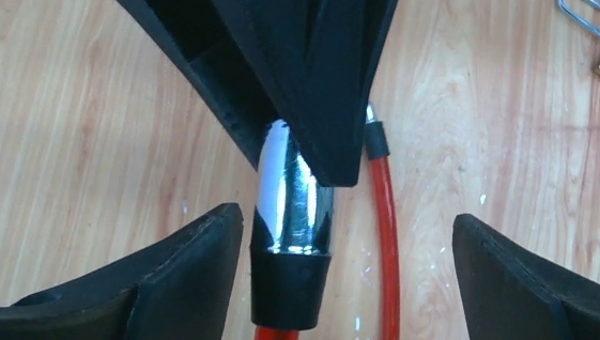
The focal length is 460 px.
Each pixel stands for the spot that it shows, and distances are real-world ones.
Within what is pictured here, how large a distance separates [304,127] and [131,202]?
275 millimetres

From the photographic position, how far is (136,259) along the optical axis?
102 millimetres

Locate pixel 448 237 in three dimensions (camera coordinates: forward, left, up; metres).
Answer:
(0.322, -0.106, -0.049)

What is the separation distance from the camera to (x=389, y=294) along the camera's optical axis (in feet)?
1.045

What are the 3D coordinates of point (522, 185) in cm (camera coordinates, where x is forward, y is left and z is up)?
(31.9, -16.1, -1.1)

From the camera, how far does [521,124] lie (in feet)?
1.065

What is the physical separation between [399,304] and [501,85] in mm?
177

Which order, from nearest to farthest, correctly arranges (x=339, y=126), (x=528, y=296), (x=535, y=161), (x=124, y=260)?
(x=528, y=296) → (x=124, y=260) → (x=339, y=126) → (x=535, y=161)

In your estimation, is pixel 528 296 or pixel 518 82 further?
pixel 518 82

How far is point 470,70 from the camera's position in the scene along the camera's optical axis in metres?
0.336

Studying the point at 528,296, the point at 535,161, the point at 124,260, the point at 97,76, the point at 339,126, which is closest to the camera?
the point at 528,296

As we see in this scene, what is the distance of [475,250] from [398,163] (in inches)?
8.85

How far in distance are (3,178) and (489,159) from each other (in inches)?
14.57

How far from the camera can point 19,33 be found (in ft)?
1.296

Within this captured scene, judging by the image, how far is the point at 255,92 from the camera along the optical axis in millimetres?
144

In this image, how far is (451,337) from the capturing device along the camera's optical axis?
313 mm

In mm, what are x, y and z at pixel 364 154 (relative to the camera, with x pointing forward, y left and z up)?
(339, -48, 12)

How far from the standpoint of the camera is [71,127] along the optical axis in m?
0.377

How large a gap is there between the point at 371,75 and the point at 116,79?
299 mm

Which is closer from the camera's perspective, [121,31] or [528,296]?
[528,296]

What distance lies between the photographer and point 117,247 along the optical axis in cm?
35.8

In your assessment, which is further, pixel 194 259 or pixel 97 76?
pixel 97 76
